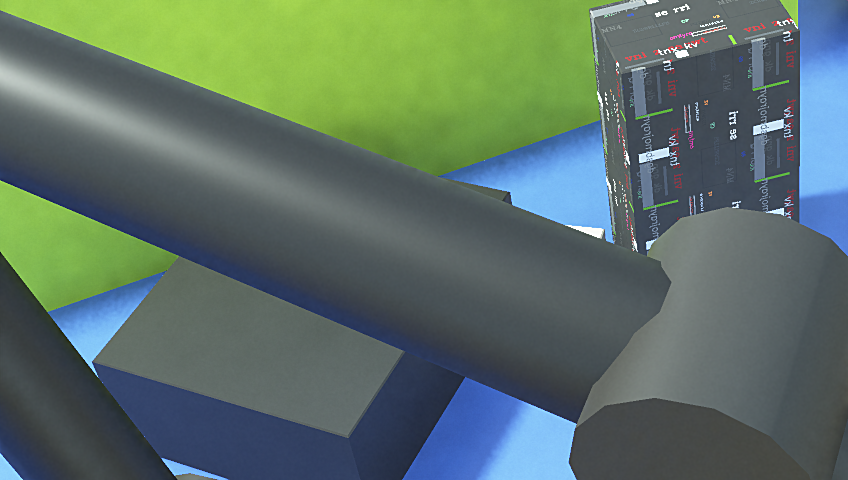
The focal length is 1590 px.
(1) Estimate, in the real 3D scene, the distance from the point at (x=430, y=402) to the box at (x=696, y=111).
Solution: Approximately 8.1 in
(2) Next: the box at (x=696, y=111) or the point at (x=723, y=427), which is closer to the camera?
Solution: The point at (x=723, y=427)
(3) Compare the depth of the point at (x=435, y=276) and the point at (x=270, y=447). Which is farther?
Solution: The point at (x=270, y=447)
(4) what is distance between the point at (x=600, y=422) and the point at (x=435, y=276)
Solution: Approximately 2.3 in
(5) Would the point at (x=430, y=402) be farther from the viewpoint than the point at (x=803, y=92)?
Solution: No
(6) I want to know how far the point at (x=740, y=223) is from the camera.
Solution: Approximately 16.1 in
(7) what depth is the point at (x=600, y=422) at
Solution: Approximately 15.1 in
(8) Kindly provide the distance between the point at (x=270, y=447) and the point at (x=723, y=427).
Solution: Approximately 18.2 in
